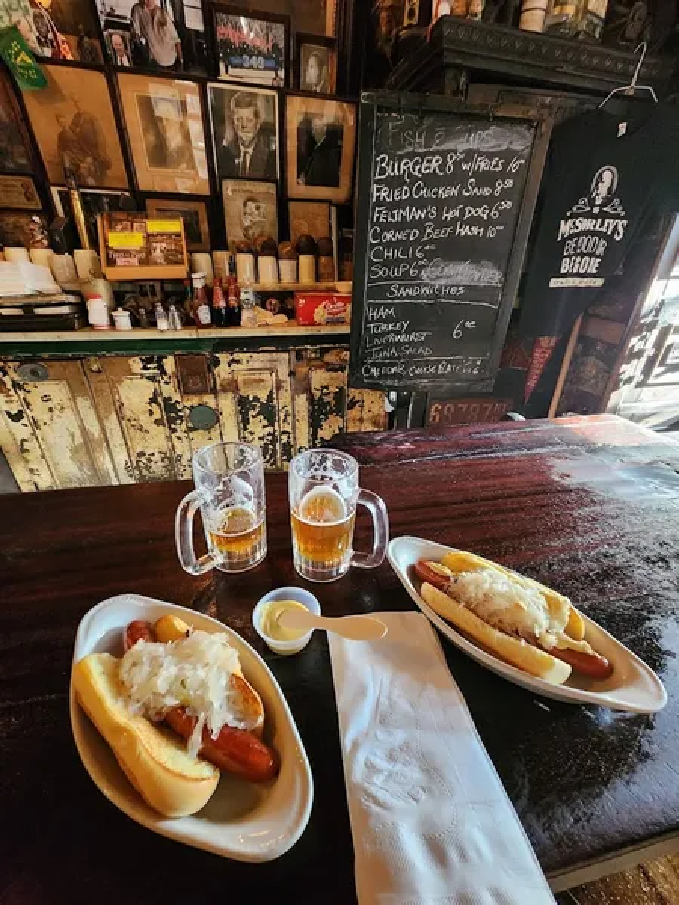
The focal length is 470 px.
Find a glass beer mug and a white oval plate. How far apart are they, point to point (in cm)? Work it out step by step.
Glass beer mug: at (331, 515), depth ≈ 41.9 cm
White oval plate: at (578, 688), depth ≈ 33.1 cm
Difference in the image plane ≈ 20.8 cm
Depth difference = 41.9 − 33.1 = 8.8 cm
Straight-line distance = √(difference in the image plane² + depth difference²) = √(20.8² + 8.8²) = 22.6 cm
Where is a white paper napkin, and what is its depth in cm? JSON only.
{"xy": [423, 779], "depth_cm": 27.8}
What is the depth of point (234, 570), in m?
0.427
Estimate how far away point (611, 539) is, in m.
0.476
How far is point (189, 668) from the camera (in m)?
0.291
